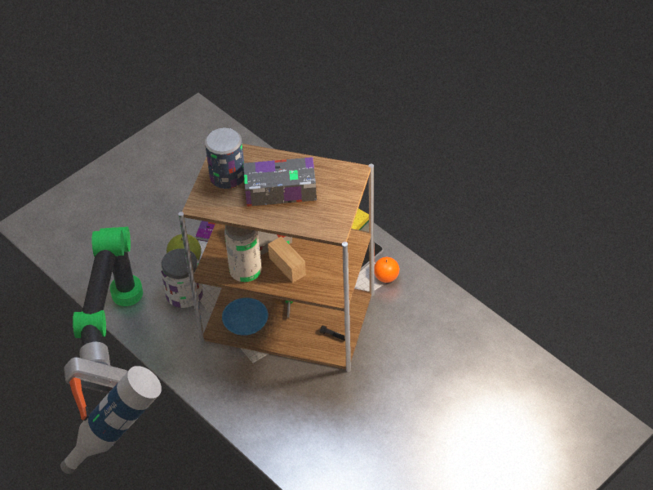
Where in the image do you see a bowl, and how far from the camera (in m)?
(245, 316), 3.073 m

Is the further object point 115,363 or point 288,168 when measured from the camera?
point 115,363

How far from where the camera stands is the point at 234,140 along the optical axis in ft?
8.847

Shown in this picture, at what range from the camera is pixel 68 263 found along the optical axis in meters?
3.208

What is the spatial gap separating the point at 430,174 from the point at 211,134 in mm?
1630

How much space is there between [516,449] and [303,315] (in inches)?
22.72

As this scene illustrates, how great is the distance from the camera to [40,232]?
3275 mm

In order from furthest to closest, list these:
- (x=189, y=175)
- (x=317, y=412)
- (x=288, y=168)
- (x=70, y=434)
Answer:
(x=70, y=434)
(x=189, y=175)
(x=317, y=412)
(x=288, y=168)

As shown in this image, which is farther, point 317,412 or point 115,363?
point 115,363

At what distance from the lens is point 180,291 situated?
3.059 m

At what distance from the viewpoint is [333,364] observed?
117.54 inches

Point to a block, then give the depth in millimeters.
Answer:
[286, 259], 2848 millimeters

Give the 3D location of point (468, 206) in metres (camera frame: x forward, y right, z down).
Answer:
(4.148, 0.436, -0.119)

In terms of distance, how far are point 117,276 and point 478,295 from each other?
1.263 m

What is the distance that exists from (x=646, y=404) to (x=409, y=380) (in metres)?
0.990

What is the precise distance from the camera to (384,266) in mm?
3105

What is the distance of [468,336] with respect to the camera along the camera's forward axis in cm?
303.5

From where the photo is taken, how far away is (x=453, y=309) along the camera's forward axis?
308.5 centimetres

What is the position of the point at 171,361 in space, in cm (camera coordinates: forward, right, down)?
(301.5, -34.6, 26.0)
